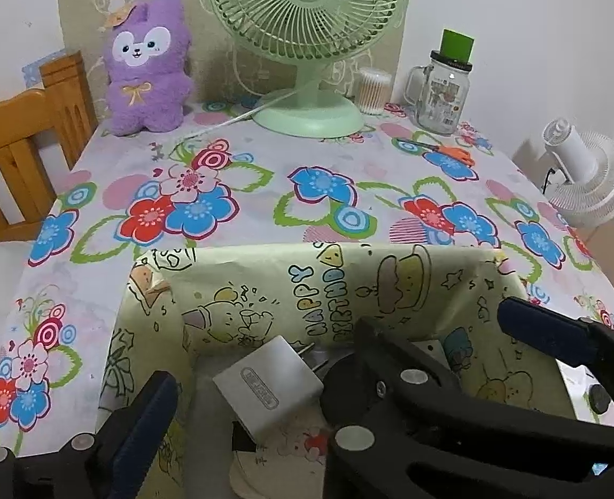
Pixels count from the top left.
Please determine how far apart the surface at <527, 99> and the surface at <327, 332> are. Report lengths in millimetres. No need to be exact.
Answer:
849 mm
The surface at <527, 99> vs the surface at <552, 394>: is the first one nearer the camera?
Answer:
no
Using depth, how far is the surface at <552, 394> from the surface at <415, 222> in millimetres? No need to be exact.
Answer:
226 mm
